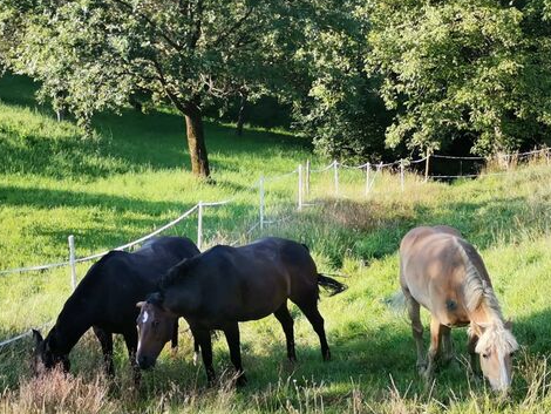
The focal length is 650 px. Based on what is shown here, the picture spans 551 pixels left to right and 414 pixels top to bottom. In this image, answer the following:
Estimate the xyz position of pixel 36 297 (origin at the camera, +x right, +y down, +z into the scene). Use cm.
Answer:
(-382, 145, 1061)

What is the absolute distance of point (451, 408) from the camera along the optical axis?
486cm

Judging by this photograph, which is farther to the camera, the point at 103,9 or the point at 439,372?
the point at 103,9

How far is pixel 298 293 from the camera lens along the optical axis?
26.7ft

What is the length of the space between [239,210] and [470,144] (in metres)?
19.5

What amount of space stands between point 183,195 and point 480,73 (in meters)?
11.5

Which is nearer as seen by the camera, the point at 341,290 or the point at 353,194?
the point at 341,290

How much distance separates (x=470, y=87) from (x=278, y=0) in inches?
324

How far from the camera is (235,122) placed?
45.3 m

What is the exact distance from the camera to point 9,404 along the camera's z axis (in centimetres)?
571

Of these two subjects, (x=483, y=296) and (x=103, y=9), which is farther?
(x=103, y=9)

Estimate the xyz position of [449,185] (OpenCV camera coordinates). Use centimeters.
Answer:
(560, -68, 2058)

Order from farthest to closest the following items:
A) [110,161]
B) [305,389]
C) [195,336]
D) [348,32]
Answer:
[110,161]
[348,32]
[195,336]
[305,389]

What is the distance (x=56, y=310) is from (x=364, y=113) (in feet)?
82.9

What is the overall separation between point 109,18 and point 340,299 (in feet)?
40.8

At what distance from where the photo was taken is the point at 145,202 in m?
20.2

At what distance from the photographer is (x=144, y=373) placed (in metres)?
7.04

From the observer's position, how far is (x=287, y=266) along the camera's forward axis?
8.05 meters

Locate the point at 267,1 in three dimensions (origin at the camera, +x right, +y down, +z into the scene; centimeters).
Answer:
(-22, -618, 1987)

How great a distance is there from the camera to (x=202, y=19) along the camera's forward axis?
795 inches

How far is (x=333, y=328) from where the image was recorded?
29.5ft

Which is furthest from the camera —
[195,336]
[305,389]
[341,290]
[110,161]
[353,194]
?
[110,161]

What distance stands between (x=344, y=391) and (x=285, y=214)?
9095 mm
